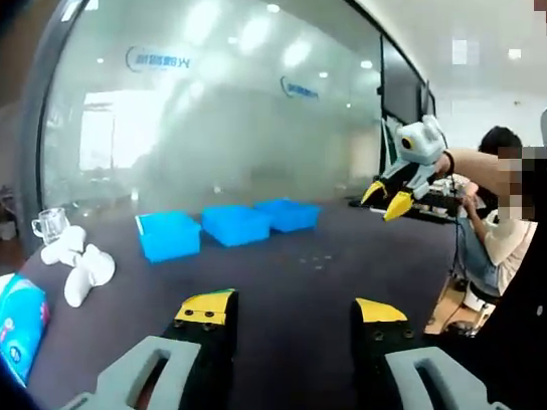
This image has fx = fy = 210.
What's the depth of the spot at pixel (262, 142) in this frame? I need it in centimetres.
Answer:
82.3
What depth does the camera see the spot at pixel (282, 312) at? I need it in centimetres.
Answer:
24.8
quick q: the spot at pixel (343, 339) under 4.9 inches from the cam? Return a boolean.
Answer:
false
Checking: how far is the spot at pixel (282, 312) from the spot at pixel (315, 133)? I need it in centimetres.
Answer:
88.8
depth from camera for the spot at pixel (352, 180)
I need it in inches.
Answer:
46.9
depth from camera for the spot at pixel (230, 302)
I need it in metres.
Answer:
0.097
